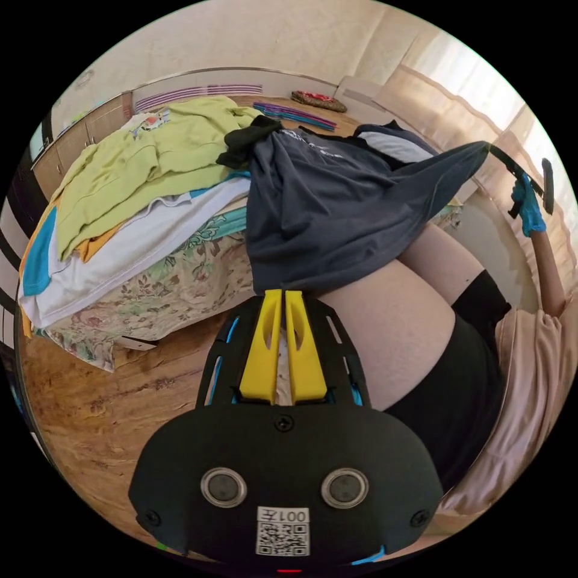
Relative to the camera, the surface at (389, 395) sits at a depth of 108mm.
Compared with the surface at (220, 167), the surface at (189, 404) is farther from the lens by 297mm.
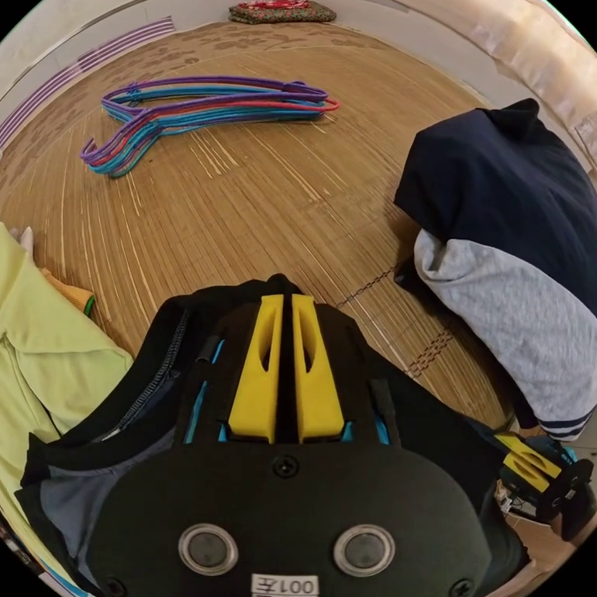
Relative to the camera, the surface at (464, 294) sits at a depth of 136mm.
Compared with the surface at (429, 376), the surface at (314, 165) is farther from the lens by 57mm.
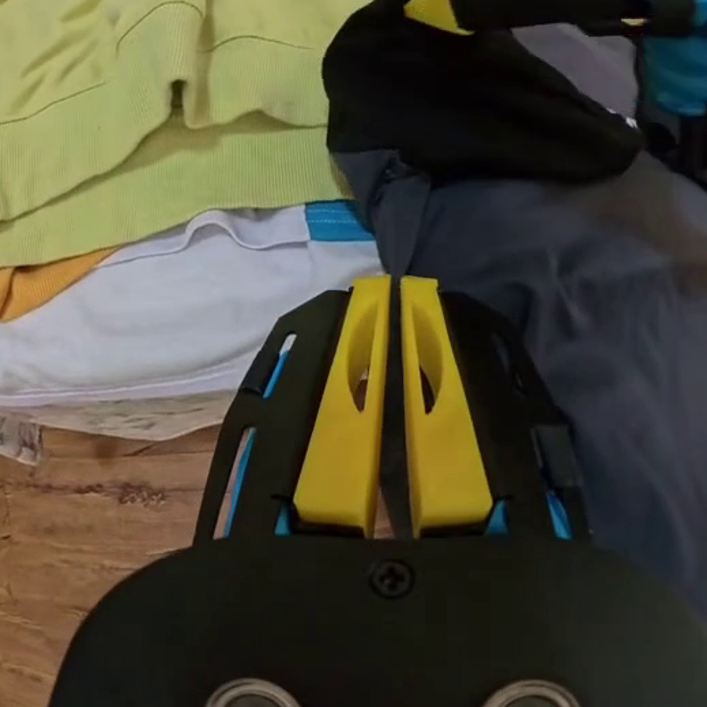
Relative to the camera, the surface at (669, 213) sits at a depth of 195mm.
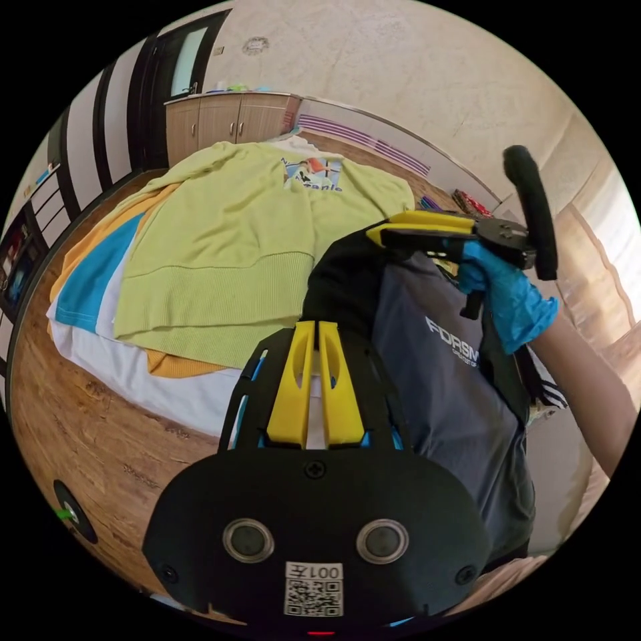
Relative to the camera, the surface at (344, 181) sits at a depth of 312mm.
